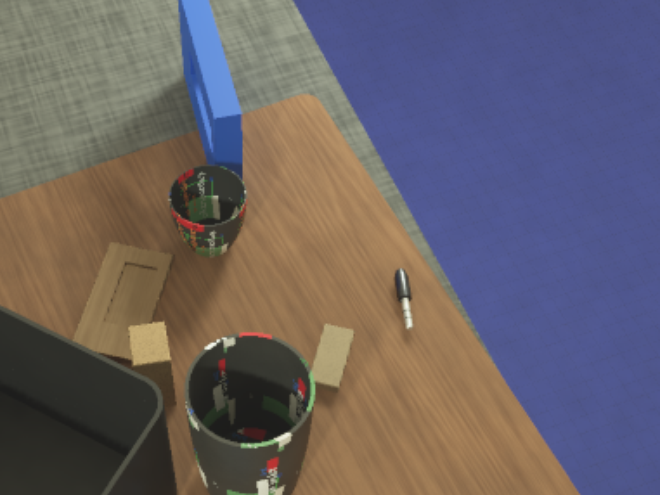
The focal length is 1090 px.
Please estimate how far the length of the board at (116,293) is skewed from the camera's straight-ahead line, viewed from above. 7°
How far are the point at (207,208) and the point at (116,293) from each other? 12 cm
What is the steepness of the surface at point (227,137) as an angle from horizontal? 90°
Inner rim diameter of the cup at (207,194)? 6 cm
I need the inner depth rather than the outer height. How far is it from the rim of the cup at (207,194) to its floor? 6 cm
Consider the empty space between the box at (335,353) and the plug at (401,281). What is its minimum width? 4 cm
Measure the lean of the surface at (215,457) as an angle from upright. 1°
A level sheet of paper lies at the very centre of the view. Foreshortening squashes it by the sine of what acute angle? 54°
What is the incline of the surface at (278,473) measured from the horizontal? 88°
